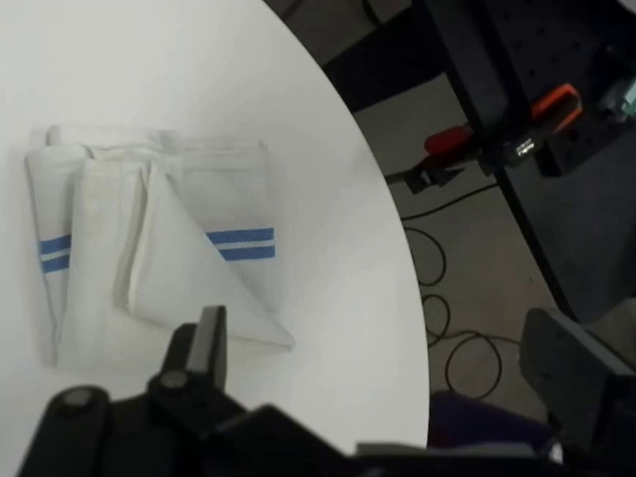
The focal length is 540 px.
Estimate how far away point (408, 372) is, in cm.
49.4
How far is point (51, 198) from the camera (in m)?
0.40
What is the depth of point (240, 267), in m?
0.45
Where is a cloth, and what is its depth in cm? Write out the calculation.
Position in the image: (156, 234)
Edge pixels: (39, 248), (273, 229)
Apparent size = sqrt((273 - 39)**2 + (248 - 229)**2) = 235 px
Physical size ~ 18.2 cm
Distance from the camera = focal length * physical size / apparent size = 540 * 18.2 / 235 = 41.8 cm
